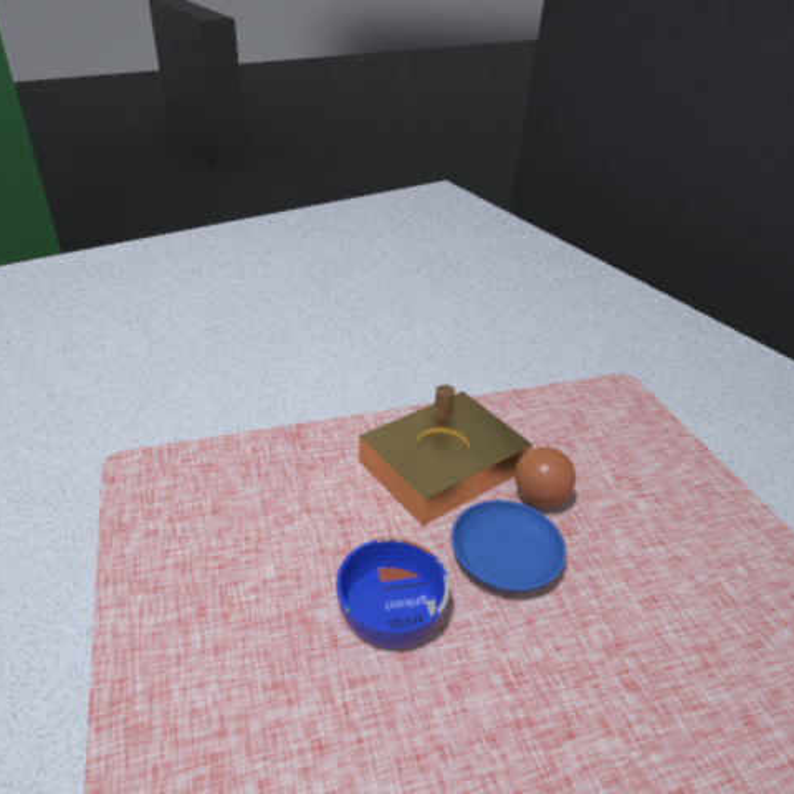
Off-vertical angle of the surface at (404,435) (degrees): 90 degrees
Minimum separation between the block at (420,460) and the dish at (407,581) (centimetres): 3.3 centimetres
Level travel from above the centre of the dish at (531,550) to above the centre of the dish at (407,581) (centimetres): 8.1 centimetres
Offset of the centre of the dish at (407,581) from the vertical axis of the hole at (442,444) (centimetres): 11.9 centimetres
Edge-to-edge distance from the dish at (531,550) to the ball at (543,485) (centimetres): 0.6 centimetres
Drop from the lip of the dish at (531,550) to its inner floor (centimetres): 1.0 centimetres
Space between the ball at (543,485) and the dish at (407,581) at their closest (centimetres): 8.5 centimetres
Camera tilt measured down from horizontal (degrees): 37 degrees
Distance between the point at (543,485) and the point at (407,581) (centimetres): 10.7 centimetres
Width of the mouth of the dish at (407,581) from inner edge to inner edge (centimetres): 5.8 centimetres
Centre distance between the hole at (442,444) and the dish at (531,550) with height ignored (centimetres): 8.3 centimetres
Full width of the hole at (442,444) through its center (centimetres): 3.7 centimetres
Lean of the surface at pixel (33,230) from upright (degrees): 0 degrees
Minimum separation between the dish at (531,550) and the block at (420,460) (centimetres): 1.2 centimetres
